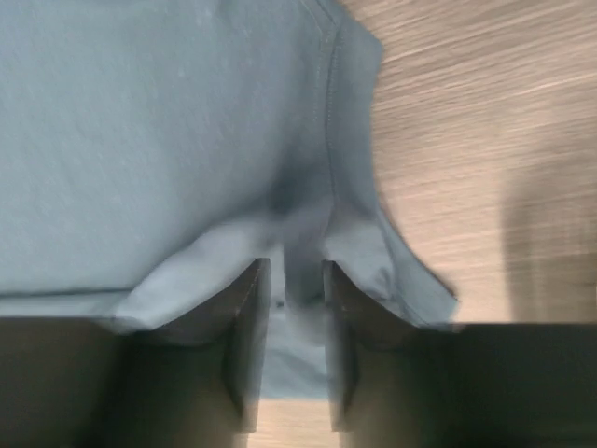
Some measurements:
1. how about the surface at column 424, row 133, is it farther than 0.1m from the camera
yes
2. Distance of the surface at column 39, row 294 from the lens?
about 32.5cm
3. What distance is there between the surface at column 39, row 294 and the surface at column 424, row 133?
about 34.6cm
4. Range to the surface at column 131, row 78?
about 23.3cm
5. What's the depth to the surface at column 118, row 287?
about 29.6cm
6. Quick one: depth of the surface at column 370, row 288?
about 22.7cm
